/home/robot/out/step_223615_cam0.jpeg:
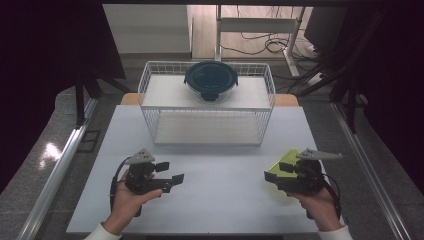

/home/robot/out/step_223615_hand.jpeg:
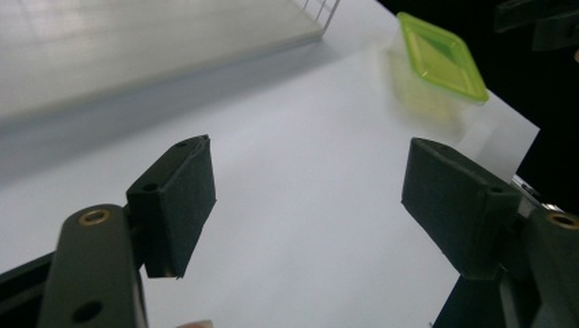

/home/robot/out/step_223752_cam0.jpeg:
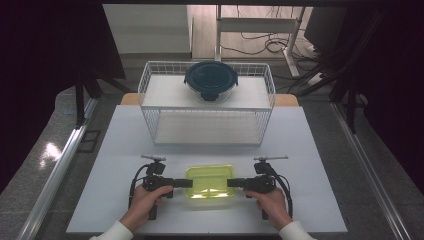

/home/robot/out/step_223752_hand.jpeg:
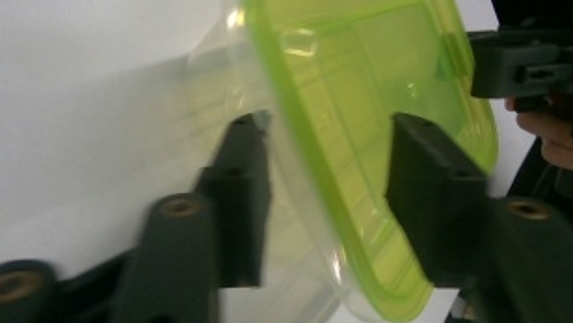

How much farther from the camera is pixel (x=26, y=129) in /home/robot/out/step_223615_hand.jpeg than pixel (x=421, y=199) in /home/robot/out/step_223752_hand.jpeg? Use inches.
4.9 inches
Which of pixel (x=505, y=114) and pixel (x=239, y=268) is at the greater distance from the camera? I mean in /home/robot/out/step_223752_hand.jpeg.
pixel (x=505, y=114)
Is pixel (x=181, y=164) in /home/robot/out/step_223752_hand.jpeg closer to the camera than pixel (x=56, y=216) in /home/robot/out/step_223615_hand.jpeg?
yes
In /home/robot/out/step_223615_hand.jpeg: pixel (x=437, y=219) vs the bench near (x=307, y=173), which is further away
the bench near (x=307, y=173)
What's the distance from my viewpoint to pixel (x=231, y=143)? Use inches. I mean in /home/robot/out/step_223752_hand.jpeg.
3.6 inches
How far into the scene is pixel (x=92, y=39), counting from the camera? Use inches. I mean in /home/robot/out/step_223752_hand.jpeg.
4.5 inches
